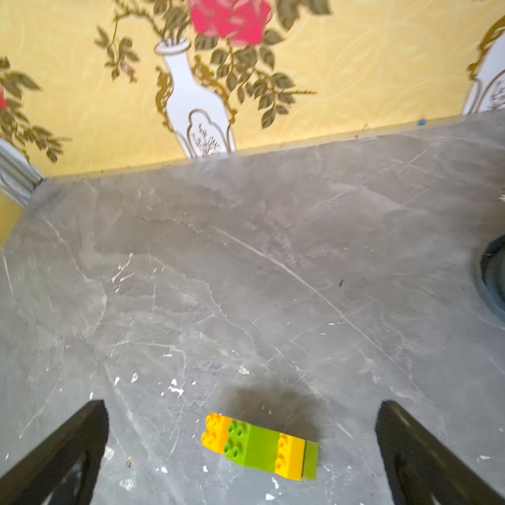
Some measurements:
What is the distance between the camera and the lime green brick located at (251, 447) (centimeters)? 26.0 centimeters.
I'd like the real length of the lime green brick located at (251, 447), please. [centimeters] 4.8 centimeters.
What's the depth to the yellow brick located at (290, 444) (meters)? 0.267 meters.
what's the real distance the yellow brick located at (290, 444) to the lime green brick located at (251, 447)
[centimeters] 3.8 centimeters.
